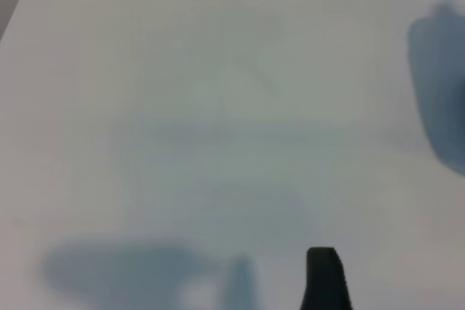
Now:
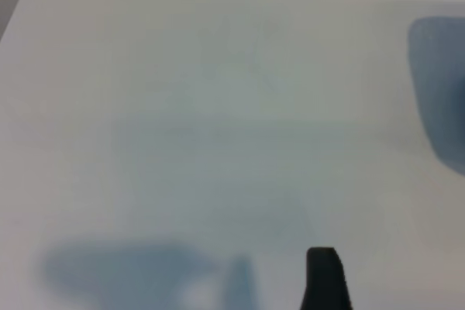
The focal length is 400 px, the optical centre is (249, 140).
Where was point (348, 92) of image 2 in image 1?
[348, 93]
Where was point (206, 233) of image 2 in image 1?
[205, 234]
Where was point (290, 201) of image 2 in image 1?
[290, 201]
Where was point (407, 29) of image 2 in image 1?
[406, 29]
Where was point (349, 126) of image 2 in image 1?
[349, 127]
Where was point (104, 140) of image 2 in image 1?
[103, 141]
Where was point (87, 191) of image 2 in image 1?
[86, 191]
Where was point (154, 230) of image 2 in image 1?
[153, 231]
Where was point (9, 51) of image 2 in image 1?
[8, 52]
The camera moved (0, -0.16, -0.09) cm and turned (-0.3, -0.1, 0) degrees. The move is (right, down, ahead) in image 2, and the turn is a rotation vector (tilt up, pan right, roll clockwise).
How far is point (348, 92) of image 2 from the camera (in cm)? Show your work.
In image 1: (348, 93)
Lens distortion: small
With the camera's turn undone = (348, 93) rotated by (0.3, 0.1, 0) degrees = (349, 91)
Shift in x = 349 − 348 = 1 px, too small to triangulate
Depth by eye ≈ 37.6 cm
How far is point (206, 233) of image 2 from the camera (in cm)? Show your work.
In image 1: (205, 234)
Lens distortion: small
With the camera's turn undone = (205, 234) rotated by (0.3, 0.1, 0) degrees = (206, 232)
Shift in y = 232 − 233 = -1 px, too small to triangulate
Depth by eye ≈ 30.3 cm
